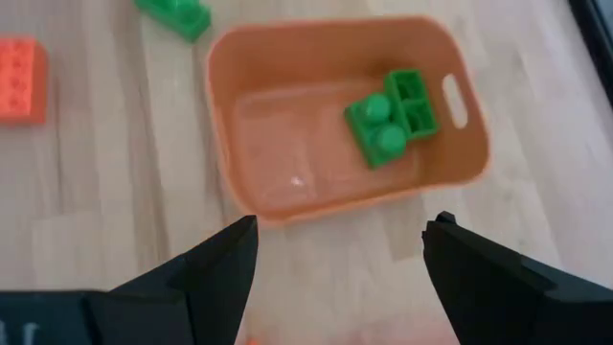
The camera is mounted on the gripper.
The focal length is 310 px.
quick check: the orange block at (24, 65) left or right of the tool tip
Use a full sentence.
With respect to the fingers, the orange block at (24, 65) is located on the left.
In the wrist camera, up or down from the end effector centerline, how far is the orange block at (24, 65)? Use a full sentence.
The gripper's vertical error to the orange block at (24, 65), expressed in its own frame, is 2.0 in up.
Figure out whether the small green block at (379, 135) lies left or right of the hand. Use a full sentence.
To center on the small green block at (379, 135), the arm must translate right.
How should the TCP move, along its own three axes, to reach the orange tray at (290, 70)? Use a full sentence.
My fingers reach the orange tray at (290, 70) once I move 1.0 in left, 1.8 in up and 7.5 in forward.
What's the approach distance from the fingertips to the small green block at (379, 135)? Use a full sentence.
The small green block at (379, 135) lies ahead of the gripper tips, along the gripper axis, by 6.5 in.
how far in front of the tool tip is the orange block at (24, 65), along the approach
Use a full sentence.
The gripper's remaining advance to be level with the orange block at (24, 65) is 6.0 in.
